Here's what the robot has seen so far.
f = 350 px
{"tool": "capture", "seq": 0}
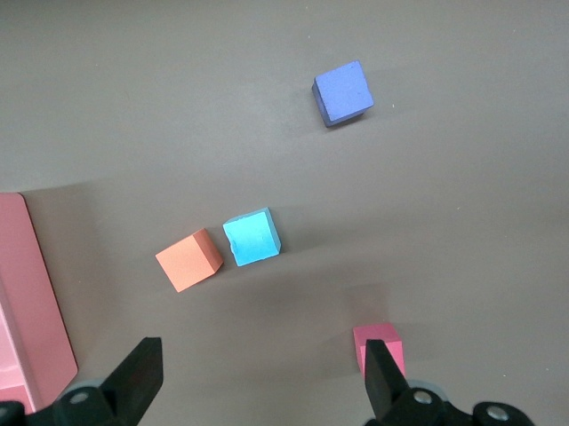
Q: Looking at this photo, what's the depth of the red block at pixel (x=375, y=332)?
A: 20.0 inches.
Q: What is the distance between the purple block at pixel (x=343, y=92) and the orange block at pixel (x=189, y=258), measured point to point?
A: 11.5 inches.
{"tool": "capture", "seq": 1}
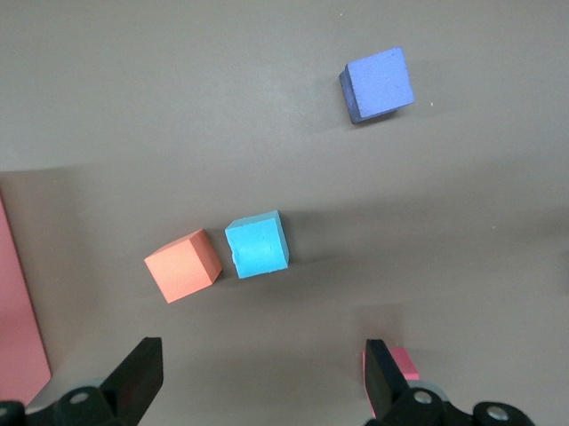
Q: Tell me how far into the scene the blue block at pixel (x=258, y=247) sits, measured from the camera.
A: 15.4 inches.
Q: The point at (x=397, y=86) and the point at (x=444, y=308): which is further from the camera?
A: The point at (x=444, y=308).
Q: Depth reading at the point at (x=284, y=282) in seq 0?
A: 20.7 inches.
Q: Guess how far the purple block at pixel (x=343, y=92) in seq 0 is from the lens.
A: 16.8 inches.
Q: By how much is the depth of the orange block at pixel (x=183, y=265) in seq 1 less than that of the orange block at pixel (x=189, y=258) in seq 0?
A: 2.5 inches.
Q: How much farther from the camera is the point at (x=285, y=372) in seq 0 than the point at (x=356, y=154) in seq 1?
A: 4.7 inches.
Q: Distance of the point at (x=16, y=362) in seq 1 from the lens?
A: 16.8 inches.
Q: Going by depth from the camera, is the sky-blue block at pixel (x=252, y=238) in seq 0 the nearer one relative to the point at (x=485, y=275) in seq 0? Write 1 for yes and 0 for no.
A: 1
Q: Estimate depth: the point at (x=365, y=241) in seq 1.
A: 17.7 inches.
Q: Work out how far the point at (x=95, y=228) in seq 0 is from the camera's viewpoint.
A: 20.3 inches.
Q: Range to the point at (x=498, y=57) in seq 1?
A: 16.0 inches.
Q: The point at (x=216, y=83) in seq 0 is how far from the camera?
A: 19.1 inches.
